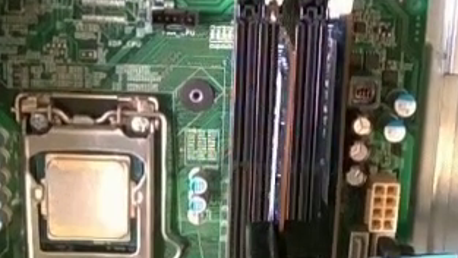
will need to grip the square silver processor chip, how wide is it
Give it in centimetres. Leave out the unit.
3.1

